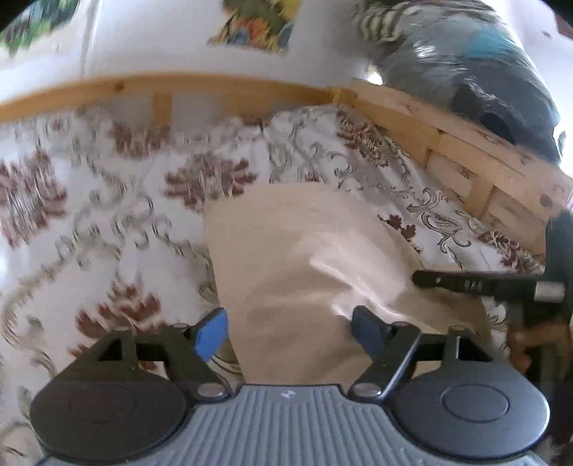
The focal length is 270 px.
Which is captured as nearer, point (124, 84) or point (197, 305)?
point (197, 305)

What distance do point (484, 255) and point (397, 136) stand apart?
41.9cm

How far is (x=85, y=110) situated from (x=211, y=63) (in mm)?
337

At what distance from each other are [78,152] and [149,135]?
0.563 feet

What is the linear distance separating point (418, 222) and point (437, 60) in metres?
0.381

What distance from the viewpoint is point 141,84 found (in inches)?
17.44

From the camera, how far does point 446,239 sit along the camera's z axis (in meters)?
0.384

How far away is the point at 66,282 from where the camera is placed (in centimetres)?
22.0

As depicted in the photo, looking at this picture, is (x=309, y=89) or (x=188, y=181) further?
(x=309, y=89)

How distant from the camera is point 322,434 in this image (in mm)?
45

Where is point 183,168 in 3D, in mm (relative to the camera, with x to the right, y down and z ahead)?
(-189, -145, 437)

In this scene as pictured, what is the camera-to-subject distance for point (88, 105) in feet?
1.297

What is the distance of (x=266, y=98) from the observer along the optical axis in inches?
24.56

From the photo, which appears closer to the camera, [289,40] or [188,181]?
[188,181]

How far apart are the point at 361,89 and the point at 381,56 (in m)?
0.174

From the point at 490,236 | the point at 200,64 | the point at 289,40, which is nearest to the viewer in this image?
the point at 490,236

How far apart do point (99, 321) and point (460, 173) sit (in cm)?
71.4

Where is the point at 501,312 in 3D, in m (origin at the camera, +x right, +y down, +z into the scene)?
(0.288, 0.085, 0.269)

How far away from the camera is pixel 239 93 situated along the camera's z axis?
0.582m

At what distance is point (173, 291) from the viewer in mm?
258

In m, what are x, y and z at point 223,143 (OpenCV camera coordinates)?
(-0.141, -0.228, 0.532)

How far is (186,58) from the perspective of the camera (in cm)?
50.3

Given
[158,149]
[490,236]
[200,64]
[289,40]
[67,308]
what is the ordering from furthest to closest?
[289,40], [200,64], [158,149], [490,236], [67,308]
